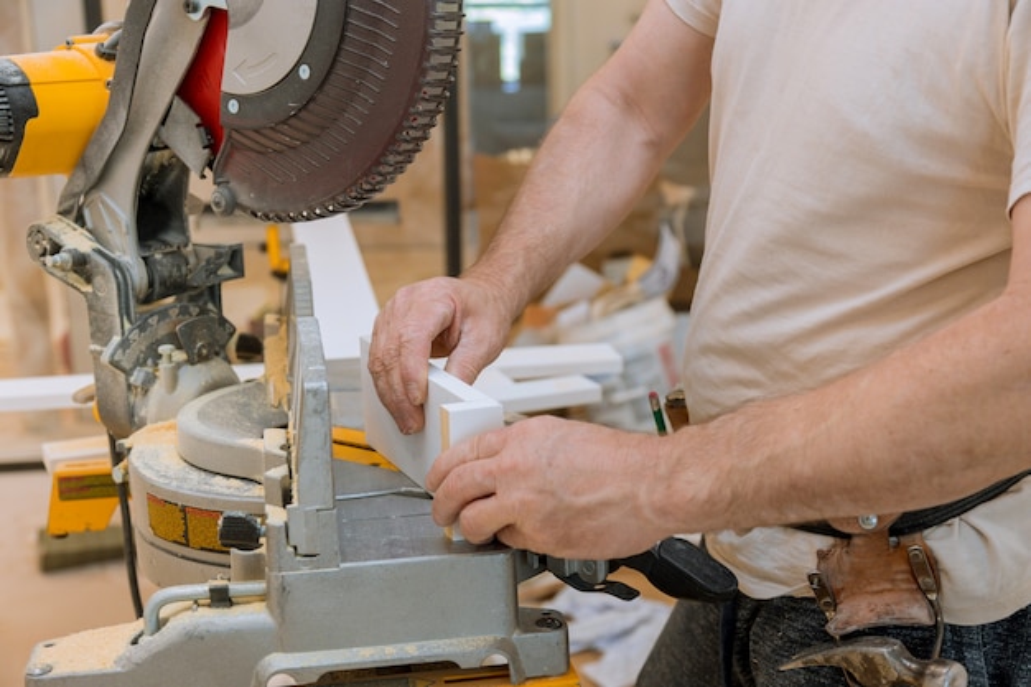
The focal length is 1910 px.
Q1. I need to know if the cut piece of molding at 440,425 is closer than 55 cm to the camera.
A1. No.

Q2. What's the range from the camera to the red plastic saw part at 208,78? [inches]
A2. 56.9

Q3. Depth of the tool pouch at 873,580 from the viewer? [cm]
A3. 134.1

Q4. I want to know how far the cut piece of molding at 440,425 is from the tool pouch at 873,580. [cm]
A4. 32.3

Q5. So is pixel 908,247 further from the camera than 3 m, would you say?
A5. No.

